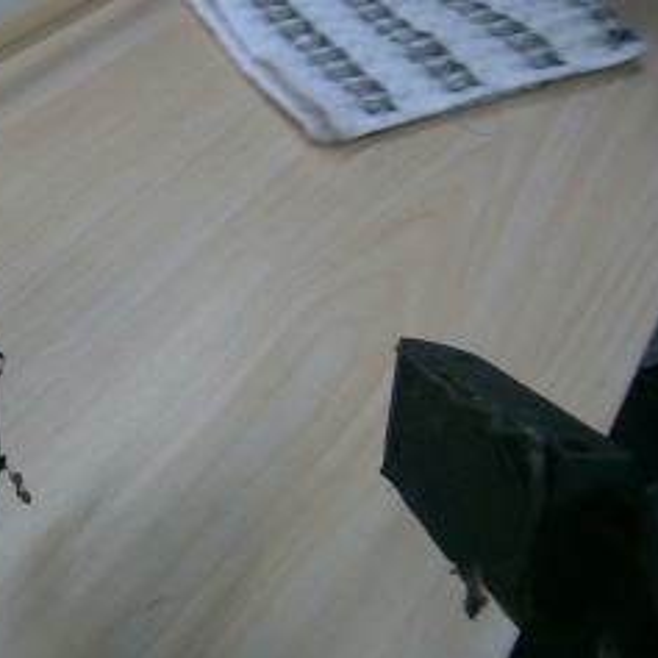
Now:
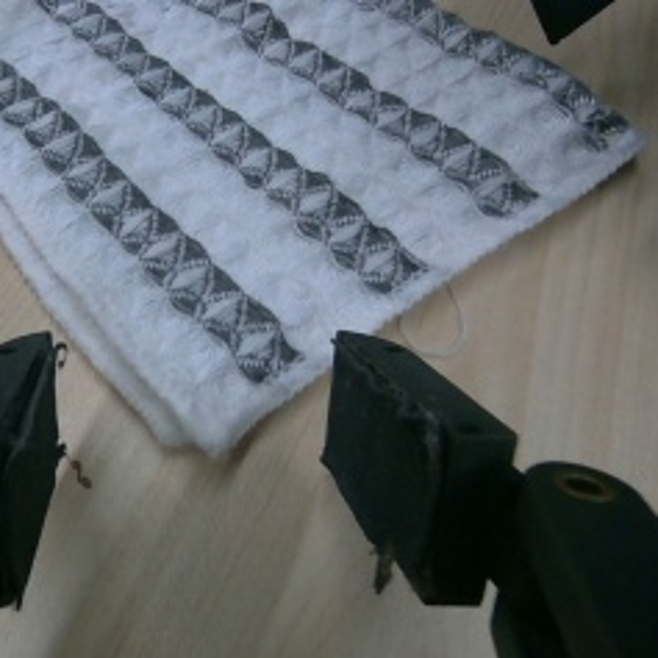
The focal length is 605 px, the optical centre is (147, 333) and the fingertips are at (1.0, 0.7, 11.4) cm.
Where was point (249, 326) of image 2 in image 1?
[370, 92]
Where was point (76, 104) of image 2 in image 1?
out of view
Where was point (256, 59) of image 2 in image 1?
out of view
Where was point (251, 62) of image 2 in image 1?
out of view
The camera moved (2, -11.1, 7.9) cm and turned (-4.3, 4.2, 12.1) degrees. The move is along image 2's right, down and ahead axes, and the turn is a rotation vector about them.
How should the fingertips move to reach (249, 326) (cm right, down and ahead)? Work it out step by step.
Same point in image 1: (370, 92)
Lens distortion: small
Corrected for the turn = (370, 92) rotated by (4.3, -4.2, -12.1) degrees = (268, 6)
Shift in y = 6 − 326 = -320 px
Pixels from centre = 6 − 333 = -327 px
Depth = (focal length × move down − pixels from centre × move ahead) / shift = (605 × (-11.1) − (-327) × 7.9) / (-320) = (-6715.5 − (-2583.3)) / (-320) = -4132.2 / (-320) = 12.9 cm
Right of the camera = (x − centre x) × depth / focal length = (249 − 147) × 12.9 / 605 = 2.2 cm
Down from the camera = (y − centre y) × depth / focal length = (326 − 333) × 12.9 / 605 = -0.1 cm
From the fingertips = (right, down, depth) − fingertips = (2.2, -0.1, 12.9) − (1.0, 0.7, 11.4) = (1.2, -0.8, 1.5) cm
Between the fingers? no
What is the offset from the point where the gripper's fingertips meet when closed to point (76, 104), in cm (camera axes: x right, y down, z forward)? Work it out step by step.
Same point in image 1: out of view, so can't triangulate
Estimated depth ≈ 16.3 cm
Right of the camera = (x − centre x) × depth / focal length = (76 − 147) × 16.3 / 605 = -1.9 cm
Down from the camera = (y − centre y) × depth / focal length = (104 − 333) × 16.3 / 605 = -6.2 cm
From the fingertips = (right, down, depth) − fingertips = (-1.9, -6.2, 16.3) − (1.0, 0.7, 11.4) = (-2.9, -6.9, 4.9) cm
Between the fingers? no
